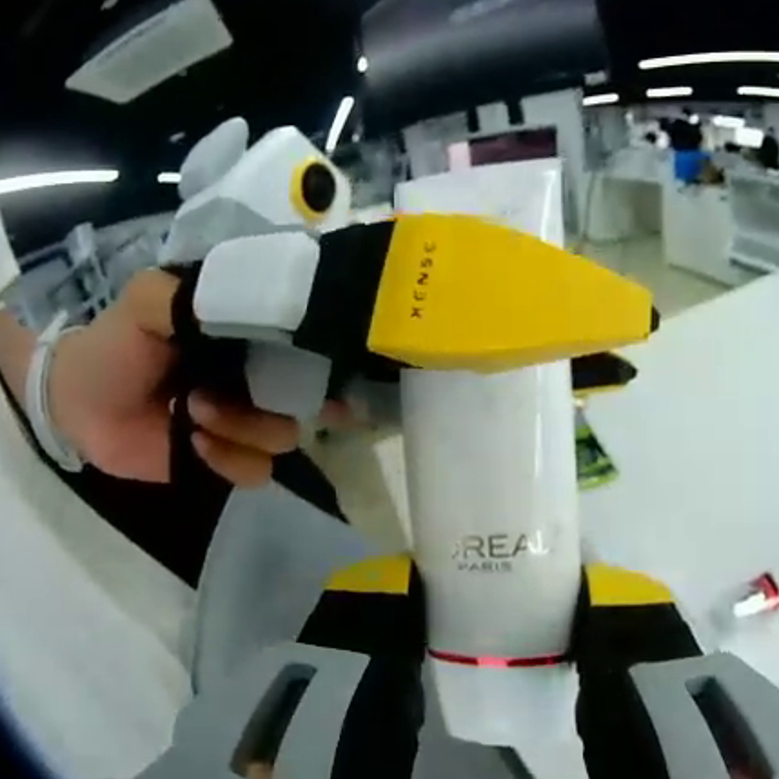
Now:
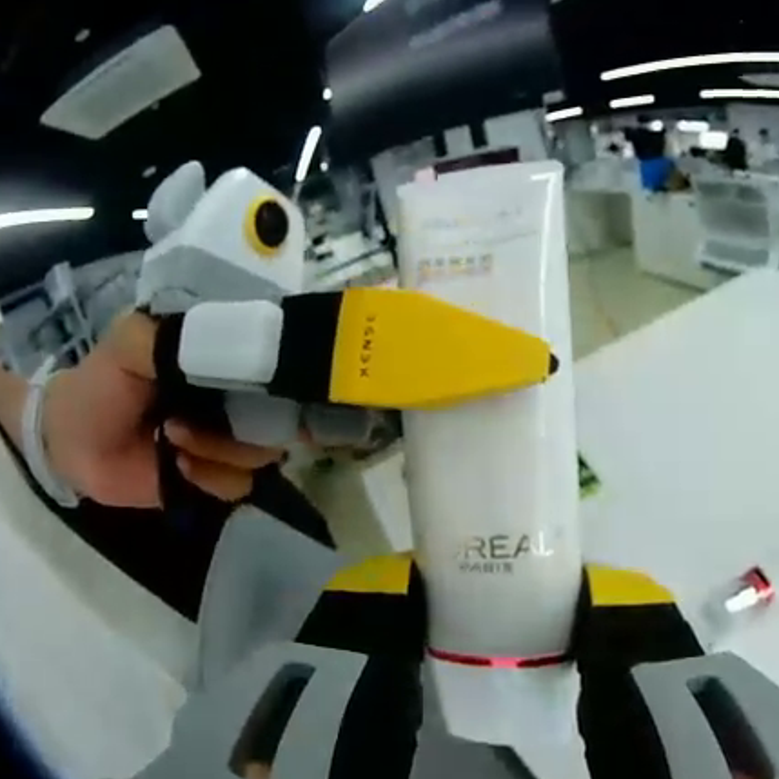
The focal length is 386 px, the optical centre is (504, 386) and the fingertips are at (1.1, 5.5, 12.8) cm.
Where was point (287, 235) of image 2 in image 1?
[334, 199]
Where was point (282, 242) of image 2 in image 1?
[328, 206]
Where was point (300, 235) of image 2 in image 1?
[346, 199]
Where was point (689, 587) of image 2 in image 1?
[694, 590]
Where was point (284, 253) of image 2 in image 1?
[329, 217]
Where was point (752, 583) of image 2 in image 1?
[762, 589]
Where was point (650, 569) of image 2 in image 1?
[652, 570]
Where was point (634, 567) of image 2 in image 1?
[636, 568]
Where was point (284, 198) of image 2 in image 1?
[329, 162]
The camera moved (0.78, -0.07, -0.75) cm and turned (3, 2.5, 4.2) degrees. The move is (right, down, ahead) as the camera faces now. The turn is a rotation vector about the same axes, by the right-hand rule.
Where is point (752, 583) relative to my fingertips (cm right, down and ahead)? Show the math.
Same point in image 1: (762, 589)
Lens distortion: too large to triangulate
Depth by eye: about 24.5 cm
Right of the camera: about 21.0 cm
Down from the camera: about 16.7 cm
From the fingertips = (right, down, depth) - fingertips = (21.0, 16.7, 24.5) - (1.1, 5.5, 12.8) = (19.9, 11.2, 11.7) cm
Between the fingers? no
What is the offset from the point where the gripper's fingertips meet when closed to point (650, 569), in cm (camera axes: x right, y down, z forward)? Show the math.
Same point in image 1: (652, 570)
Lens distortion: too large to triangulate
Depth by eye: about 32.0 cm
Right of the camera: about 14.0 cm
Down from the camera: about 17.5 cm
From the fingertips = (right, down, depth) - fingertips = (14.0, 17.5, 32.0) - (1.1, 5.5, 12.8) = (12.9, 12.0, 19.2) cm
Between the fingers? no
